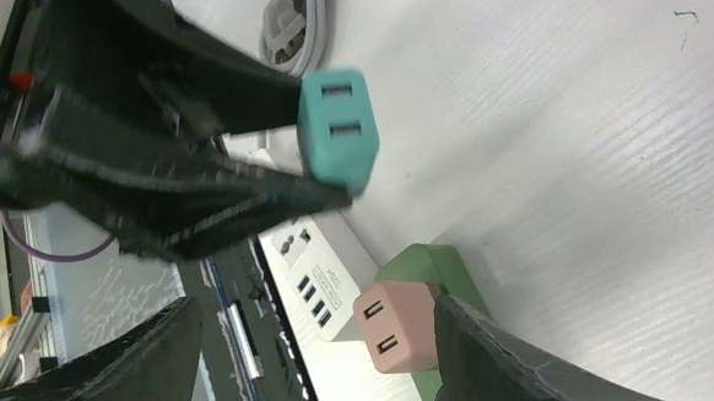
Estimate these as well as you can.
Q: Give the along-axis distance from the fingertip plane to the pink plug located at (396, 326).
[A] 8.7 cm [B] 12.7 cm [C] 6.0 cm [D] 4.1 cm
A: D
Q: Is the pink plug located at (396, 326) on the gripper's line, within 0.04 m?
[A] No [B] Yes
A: A
